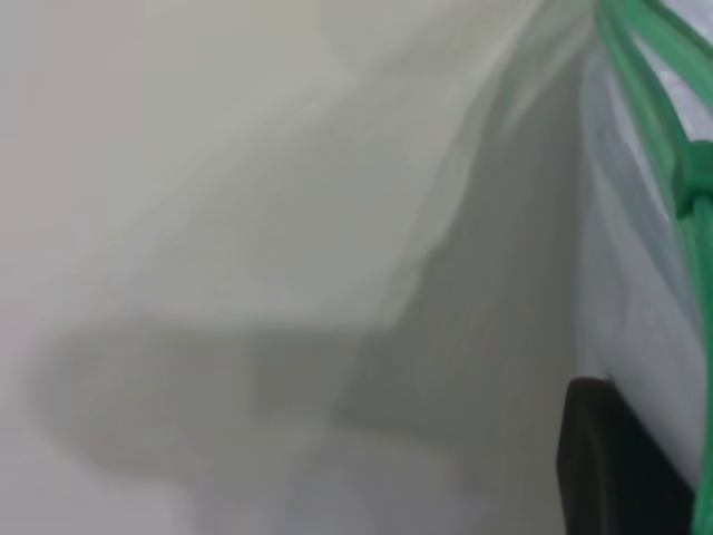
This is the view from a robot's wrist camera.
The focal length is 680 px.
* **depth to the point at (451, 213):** 19.8 cm.
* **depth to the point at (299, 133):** 19.2 cm.
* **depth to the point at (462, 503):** 18.4 cm.
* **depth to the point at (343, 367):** 18.3 cm.
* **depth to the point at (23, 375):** 16.6 cm.
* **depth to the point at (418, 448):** 18.4 cm.
